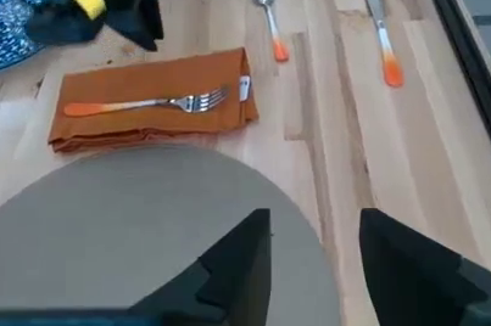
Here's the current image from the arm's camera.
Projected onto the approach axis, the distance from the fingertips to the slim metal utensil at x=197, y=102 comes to 35.6 cm.
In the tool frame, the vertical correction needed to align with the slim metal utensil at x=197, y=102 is 4.2 cm down.
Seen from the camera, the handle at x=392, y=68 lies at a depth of 49.6 cm.
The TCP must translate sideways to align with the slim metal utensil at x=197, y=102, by 10.2 cm left.
